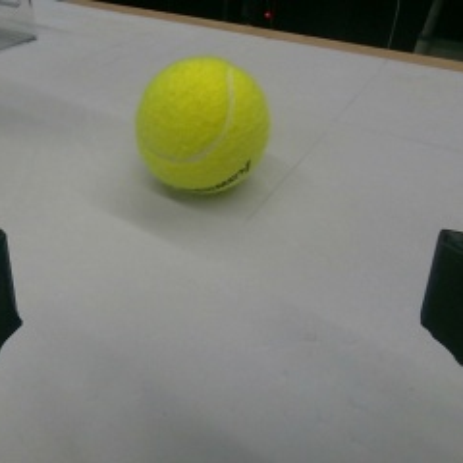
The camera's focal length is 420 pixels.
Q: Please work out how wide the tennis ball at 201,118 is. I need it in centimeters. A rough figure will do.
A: 6
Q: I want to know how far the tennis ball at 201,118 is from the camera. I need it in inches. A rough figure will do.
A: 7
